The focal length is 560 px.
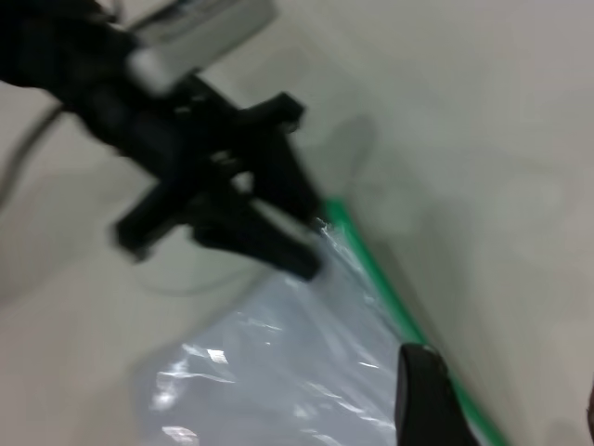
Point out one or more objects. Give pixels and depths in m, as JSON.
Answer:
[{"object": "bag", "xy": [279, 372], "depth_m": 0.367}]

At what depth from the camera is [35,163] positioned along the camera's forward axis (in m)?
0.560

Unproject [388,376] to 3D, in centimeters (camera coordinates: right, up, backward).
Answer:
(5.7, -8.7, -33.2)

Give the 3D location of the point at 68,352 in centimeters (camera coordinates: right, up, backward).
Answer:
(-18.0, -10.1, -45.8)

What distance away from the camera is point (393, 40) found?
41.0 cm

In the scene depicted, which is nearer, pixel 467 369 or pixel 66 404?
pixel 467 369

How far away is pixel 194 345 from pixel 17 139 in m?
0.326

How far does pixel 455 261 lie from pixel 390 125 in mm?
111

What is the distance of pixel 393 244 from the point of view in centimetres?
36.0

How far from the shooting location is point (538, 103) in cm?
34.8

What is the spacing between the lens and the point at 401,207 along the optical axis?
36.8 centimetres

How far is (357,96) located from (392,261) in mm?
132

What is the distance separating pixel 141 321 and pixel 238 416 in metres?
0.119

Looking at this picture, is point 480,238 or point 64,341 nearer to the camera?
point 480,238

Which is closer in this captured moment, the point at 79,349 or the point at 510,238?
the point at 510,238

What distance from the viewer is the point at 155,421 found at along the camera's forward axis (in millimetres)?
395

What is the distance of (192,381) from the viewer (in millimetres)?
396

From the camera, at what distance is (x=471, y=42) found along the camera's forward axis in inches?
15.02
